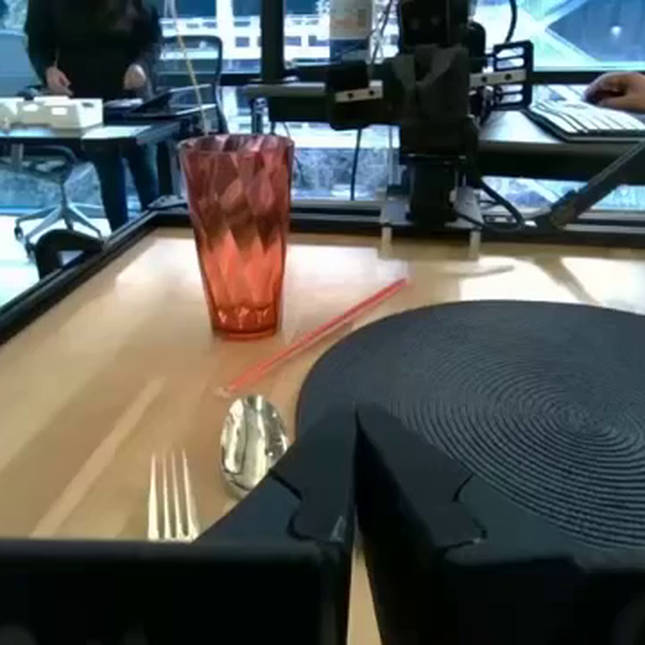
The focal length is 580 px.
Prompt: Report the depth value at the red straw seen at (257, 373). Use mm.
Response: about 470 millimetres

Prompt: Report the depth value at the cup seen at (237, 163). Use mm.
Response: about 444 millimetres

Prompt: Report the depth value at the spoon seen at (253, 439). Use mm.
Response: about 357 millimetres

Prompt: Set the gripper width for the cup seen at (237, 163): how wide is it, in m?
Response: about 0.077 metres

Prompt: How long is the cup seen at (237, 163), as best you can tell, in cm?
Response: about 17.4 centimetres

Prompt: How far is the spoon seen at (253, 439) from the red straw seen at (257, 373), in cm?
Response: about 11.8 centimetres

